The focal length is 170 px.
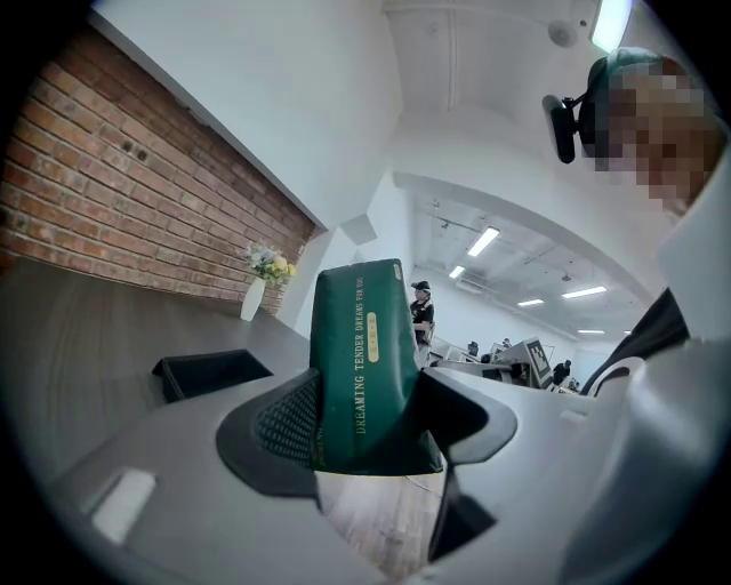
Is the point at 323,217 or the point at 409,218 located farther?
the point at 409,218

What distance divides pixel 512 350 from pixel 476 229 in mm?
3696

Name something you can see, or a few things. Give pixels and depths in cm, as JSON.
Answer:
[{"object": "packet", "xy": [360, 366], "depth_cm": 9.9}]

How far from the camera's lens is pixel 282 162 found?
65.7cm

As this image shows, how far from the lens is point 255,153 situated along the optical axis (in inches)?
20.48

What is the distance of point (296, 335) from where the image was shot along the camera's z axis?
2.839ft

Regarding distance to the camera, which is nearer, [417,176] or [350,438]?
[350,438]

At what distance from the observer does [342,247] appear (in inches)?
53.28

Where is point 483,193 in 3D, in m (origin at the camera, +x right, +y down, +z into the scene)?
(0.910, -0.752, 1.089)

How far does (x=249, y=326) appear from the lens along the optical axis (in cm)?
68.4

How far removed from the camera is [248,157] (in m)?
0.539

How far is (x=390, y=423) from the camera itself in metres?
0.084

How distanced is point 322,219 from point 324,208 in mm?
78

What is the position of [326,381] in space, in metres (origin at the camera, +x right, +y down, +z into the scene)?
(-0.025, 0.057, 0.098)

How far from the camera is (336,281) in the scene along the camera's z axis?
0.391 feet

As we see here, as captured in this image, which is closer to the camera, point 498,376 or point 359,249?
point 498,376

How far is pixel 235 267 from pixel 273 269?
11.03 inches

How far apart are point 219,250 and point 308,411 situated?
93.5cm
